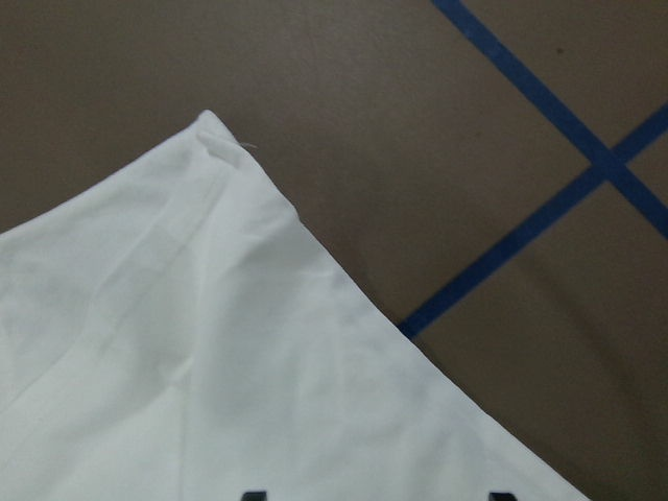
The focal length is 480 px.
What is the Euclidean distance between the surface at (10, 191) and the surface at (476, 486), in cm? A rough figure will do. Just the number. 31
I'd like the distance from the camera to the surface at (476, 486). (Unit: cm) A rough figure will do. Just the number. 22
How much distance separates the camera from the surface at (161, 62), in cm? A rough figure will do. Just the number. 28
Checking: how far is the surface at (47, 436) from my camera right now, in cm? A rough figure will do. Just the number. 27
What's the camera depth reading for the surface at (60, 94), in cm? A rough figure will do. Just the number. 29
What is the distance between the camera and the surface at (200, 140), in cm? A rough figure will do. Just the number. 26
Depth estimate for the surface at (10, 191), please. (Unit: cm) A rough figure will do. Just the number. 29
